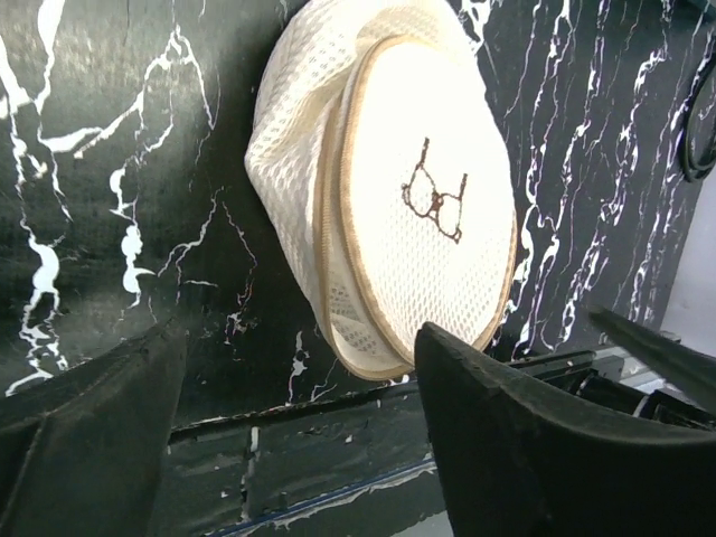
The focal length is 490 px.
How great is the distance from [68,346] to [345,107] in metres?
0.146

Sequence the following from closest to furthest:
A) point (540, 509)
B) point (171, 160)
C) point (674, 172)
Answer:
point (540, 509) < point (171, 160) < point (674, 172)

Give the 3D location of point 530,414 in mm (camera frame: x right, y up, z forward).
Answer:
(27, -23, 80)

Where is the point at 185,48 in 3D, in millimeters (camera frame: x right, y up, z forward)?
(-70, 90, 190)

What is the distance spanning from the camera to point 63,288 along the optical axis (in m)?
0.178

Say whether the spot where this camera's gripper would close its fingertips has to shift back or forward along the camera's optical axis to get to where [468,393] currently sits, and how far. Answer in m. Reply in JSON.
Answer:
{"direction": "back", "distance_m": 0.042}

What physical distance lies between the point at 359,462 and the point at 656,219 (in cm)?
45.2

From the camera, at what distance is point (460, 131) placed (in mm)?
259

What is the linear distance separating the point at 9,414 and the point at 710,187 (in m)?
0.814

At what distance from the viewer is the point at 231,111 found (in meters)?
0.210

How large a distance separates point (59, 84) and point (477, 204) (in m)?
0.206

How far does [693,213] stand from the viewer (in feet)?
2.129

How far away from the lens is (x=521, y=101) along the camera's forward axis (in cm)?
35.2

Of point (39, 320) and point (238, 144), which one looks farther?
point (238, 144)

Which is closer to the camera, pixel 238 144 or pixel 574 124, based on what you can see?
pixel 238 144

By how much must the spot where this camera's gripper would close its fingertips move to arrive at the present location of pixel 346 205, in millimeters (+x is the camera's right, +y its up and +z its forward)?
(14, 43, 35)

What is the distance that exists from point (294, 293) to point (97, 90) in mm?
133

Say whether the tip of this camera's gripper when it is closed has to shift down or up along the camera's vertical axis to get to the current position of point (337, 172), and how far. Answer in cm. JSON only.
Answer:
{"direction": "up", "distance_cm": 5.5}

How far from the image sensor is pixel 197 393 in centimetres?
23.0

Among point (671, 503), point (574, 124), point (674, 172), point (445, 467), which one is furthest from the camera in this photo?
point (674, 172)

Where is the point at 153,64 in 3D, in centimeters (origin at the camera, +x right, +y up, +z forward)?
(-8.1, 8.1, 18.3)

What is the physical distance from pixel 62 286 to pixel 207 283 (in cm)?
6.2

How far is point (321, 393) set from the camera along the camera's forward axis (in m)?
0.288

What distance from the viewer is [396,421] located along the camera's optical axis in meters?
0.347

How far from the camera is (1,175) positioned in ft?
0.515

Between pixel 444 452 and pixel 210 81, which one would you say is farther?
pixel 210 81

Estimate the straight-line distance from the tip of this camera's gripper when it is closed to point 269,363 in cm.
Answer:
11.6
